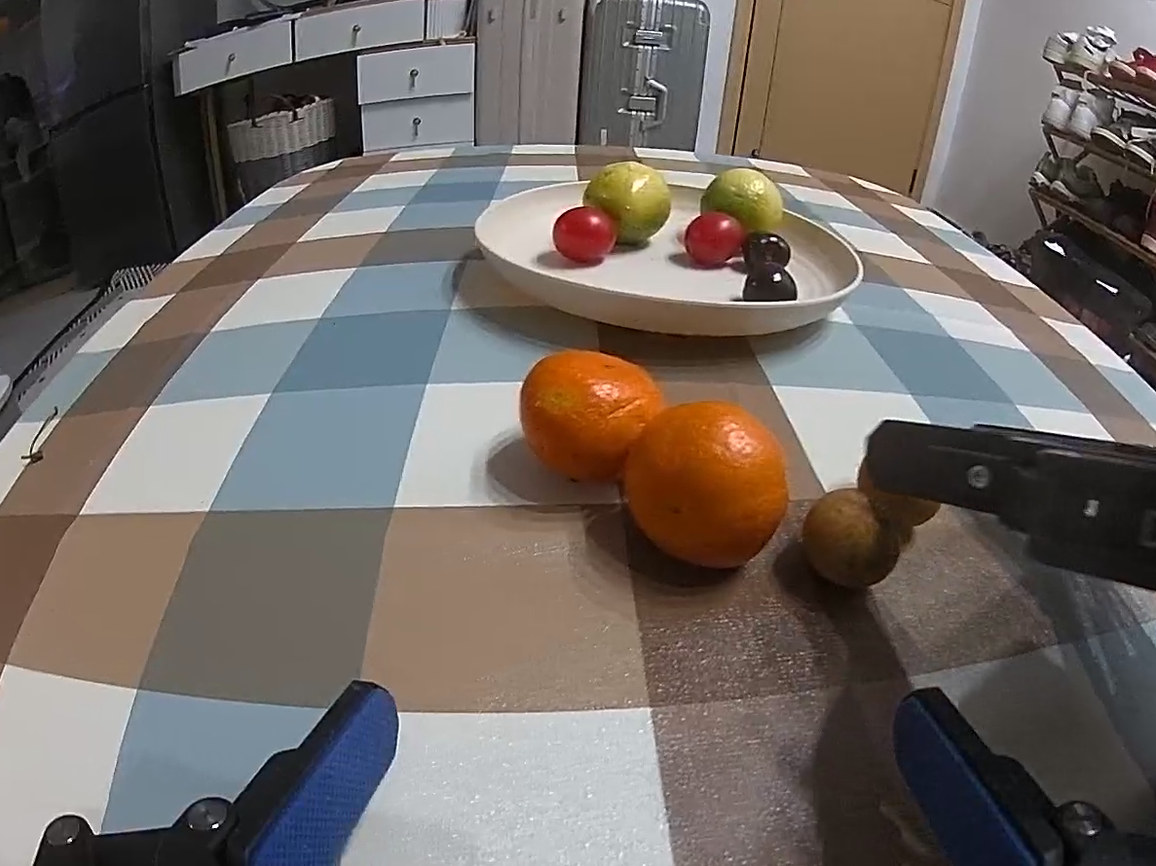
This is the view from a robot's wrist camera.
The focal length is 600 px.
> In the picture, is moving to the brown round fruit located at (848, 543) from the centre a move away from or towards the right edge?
towards
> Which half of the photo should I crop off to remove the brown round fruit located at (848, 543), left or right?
right
